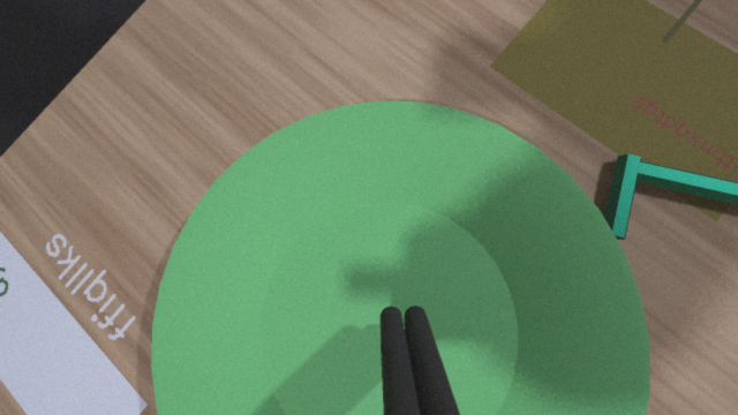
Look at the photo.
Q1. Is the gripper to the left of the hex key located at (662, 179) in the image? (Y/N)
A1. Y

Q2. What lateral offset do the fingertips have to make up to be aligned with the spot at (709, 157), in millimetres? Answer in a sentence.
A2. The off-center distance of the spot at (709, 157) from the gripper centerline is 123 mm to the right.

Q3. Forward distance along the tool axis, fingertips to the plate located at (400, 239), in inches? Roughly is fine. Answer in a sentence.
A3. Measured along the approach axis, the fingertips are short of the plate located at (400, 239) by 1 in.

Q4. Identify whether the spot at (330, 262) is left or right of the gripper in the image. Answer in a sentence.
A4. In the photo, the spot at (330, 262) is found to the left of the gripper.

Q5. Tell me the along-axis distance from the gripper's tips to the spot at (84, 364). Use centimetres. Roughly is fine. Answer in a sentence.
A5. Looking down the gripper's axis, the fingertips are behind the spot at (84, 364) by 3 cm.

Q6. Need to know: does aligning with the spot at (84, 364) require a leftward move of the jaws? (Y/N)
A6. Y

